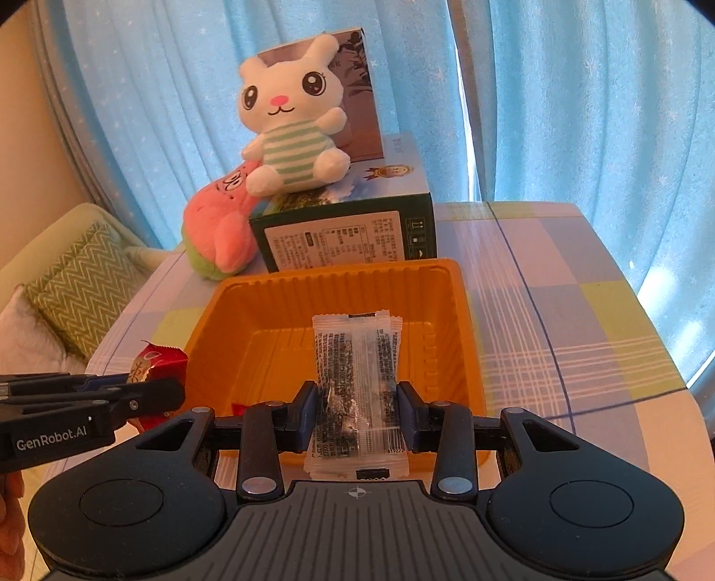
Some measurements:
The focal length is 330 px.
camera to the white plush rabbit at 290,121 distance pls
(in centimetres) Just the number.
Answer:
30.7
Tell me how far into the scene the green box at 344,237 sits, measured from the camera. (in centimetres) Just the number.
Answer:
35.9
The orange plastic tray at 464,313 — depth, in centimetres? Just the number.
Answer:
27.1
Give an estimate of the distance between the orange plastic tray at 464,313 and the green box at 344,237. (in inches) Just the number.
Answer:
6.2
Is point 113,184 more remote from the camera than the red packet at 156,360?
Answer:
Yes
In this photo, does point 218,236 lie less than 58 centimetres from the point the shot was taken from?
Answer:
Yes
